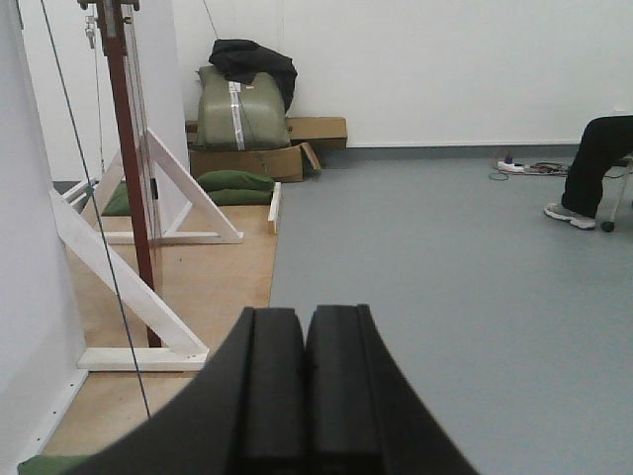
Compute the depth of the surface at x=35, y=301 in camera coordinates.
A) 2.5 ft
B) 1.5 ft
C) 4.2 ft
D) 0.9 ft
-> C) 4.2 ft
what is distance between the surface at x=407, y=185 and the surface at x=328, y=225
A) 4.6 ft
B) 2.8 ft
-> B) 2.8 ft
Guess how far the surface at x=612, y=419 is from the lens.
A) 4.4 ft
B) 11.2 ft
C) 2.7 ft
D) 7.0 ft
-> A) 4.4 ft
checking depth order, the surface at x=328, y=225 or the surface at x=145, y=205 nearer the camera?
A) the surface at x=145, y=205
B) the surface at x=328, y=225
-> A) the surface at x=145, y=205
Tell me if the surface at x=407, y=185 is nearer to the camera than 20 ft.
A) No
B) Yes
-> B) Yes
